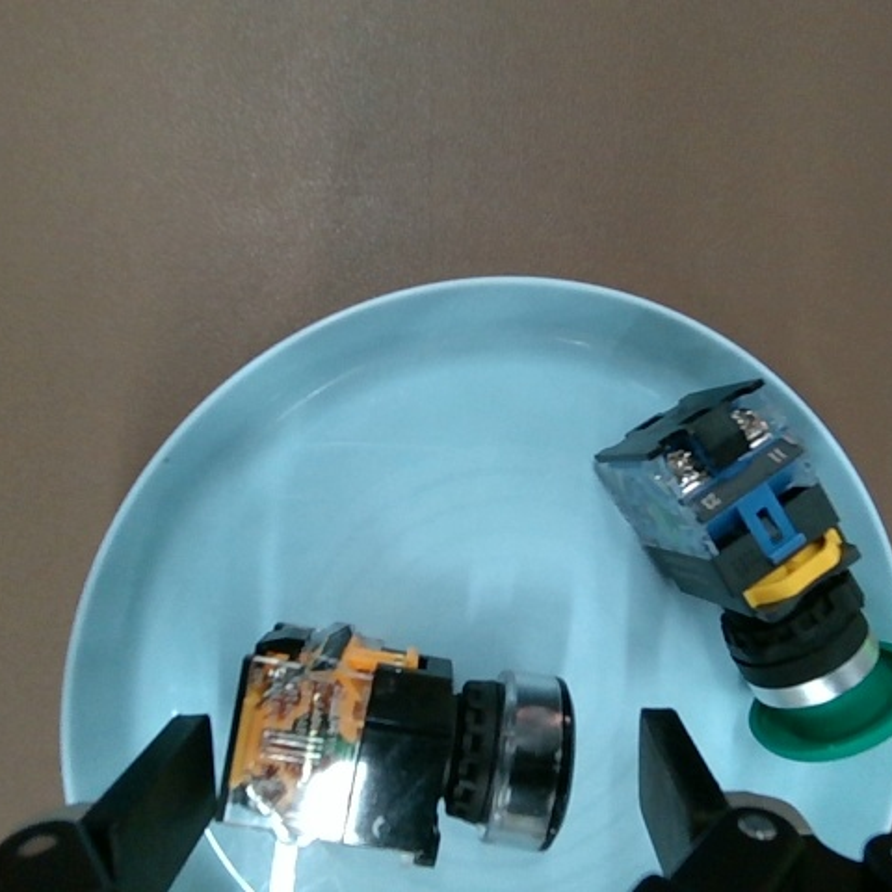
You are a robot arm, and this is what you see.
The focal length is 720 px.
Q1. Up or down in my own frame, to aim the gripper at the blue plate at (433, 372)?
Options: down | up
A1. up

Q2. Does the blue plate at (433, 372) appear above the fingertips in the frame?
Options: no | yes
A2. yes

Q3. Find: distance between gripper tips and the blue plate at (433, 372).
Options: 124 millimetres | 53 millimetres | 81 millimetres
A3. 81 millimetres

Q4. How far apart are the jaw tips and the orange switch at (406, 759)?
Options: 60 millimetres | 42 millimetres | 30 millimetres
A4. 30 millimetres

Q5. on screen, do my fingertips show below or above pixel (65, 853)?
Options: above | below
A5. above

